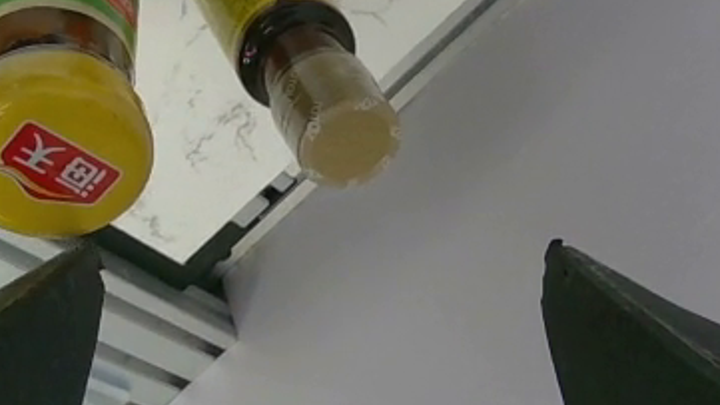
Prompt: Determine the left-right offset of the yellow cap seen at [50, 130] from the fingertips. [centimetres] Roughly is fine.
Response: Left by 4 centimeters.

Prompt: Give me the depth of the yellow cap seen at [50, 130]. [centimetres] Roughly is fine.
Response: 13 centimeters.

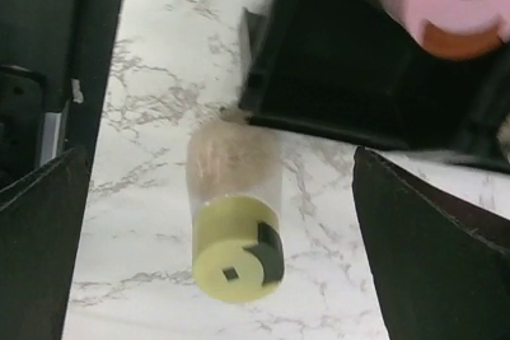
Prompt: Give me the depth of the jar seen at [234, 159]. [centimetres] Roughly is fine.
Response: 30 centimeters.

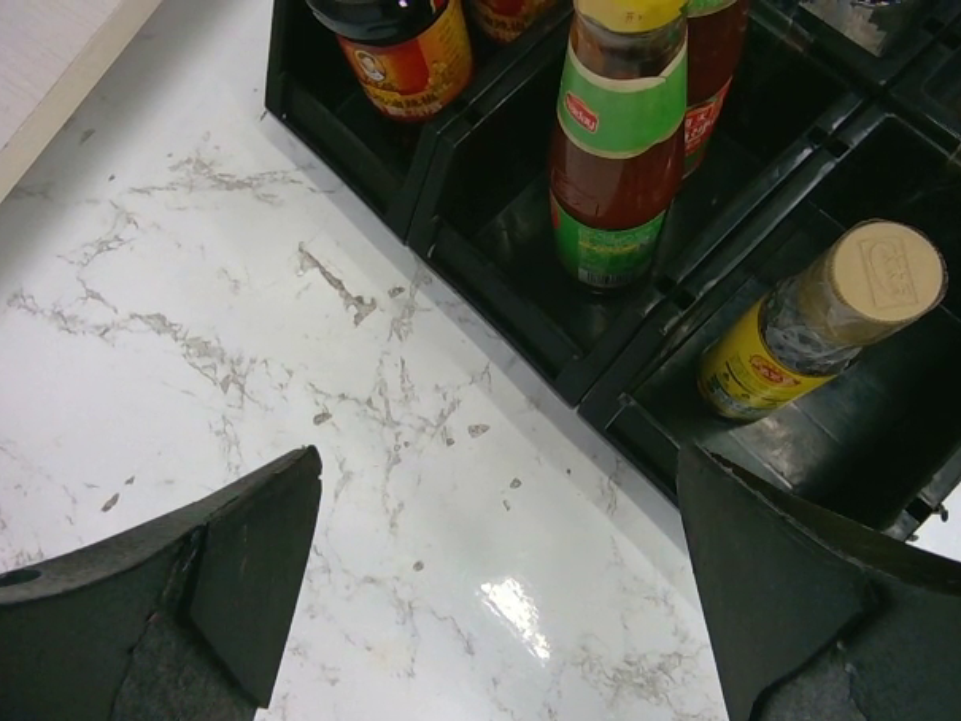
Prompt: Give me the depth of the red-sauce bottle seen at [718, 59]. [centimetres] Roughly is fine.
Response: 24 centimeters.

